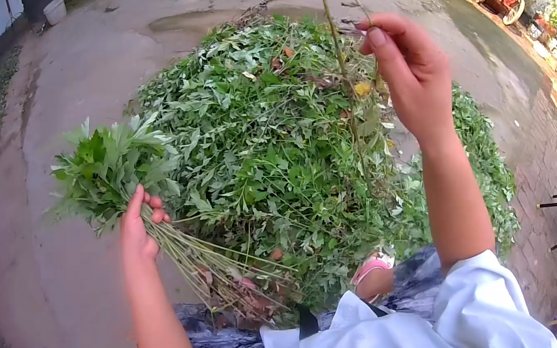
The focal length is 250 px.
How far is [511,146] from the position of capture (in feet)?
3.386

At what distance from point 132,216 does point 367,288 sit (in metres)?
0.677

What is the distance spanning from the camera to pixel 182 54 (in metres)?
1.110

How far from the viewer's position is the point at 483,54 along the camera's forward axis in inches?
57.42

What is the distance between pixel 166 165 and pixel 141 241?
0.515ft

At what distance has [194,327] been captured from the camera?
364 millimetres

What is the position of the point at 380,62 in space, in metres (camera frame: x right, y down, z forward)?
(0.078, -0.090, 0.172)

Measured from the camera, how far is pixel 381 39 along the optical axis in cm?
16.0

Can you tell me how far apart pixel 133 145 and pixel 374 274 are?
2.313ft

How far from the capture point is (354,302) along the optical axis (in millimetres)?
378

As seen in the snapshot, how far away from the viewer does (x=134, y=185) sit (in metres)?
0.345

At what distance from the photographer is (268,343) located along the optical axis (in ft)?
1.237

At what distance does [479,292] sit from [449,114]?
0.187 m

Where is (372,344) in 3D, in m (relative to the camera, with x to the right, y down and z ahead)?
(0.097, 0.184, 0.209)

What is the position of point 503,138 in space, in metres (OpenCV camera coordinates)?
(1.361, -0.254, 1.058)

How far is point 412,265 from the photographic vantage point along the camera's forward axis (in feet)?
1.788

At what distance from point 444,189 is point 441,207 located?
0.106ft
